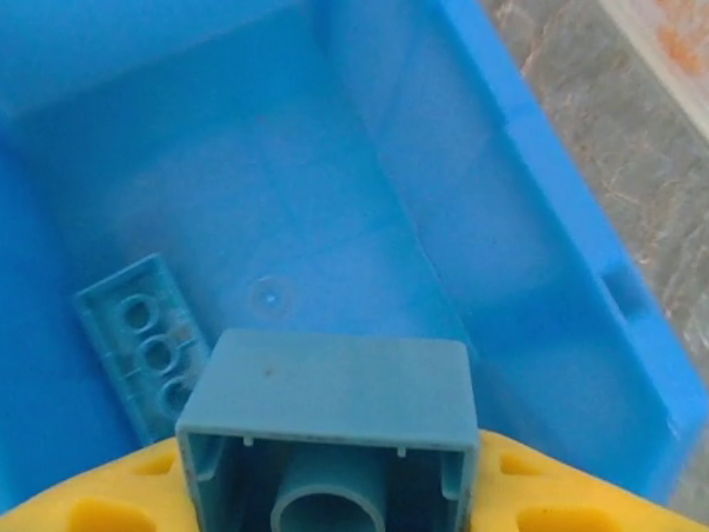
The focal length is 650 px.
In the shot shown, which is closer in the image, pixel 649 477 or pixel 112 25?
pixel 649 477

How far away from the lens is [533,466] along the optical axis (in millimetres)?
82

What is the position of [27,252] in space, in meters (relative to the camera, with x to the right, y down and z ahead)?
(-0.104, -0.004, 0.205)

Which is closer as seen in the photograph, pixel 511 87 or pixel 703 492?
pixel 511 87

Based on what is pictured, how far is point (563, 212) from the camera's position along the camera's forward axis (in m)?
0.15

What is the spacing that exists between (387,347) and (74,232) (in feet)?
0.66

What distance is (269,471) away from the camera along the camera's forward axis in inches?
3.10

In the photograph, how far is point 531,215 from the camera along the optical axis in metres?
0.16

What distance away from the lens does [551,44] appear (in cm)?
28.2

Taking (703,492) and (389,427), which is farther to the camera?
(703,492)

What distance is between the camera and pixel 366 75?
0.23 m

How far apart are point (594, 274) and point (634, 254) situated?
0.14m

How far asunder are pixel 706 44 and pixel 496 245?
0.678 ft

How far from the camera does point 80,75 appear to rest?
247 mm

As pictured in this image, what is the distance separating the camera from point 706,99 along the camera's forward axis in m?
0.32

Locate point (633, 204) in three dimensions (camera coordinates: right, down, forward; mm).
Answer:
(116, -26, 272)

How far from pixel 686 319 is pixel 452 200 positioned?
125 mm

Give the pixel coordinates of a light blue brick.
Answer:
(329, 406)
